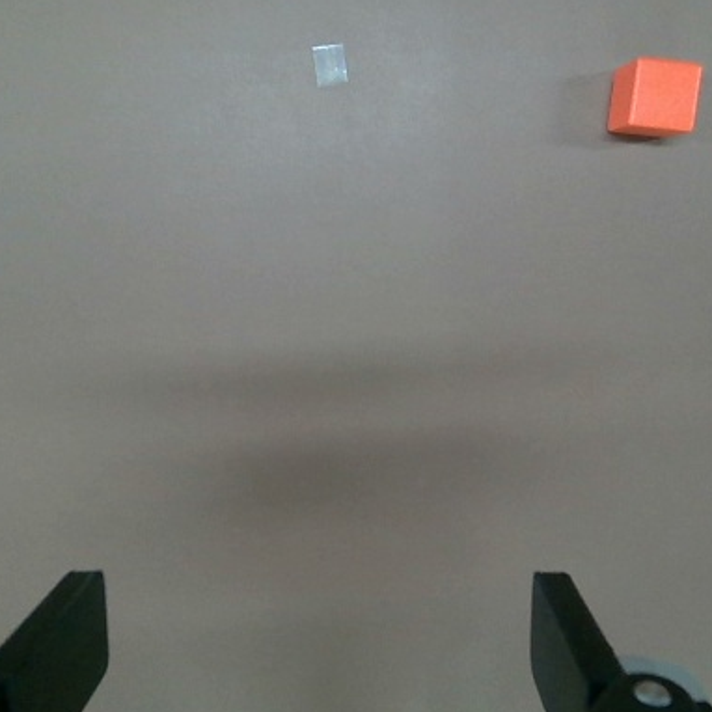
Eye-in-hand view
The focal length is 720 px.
gripper opening for the orange block: 2.5 inches
range to the orange block: 20.8 inches
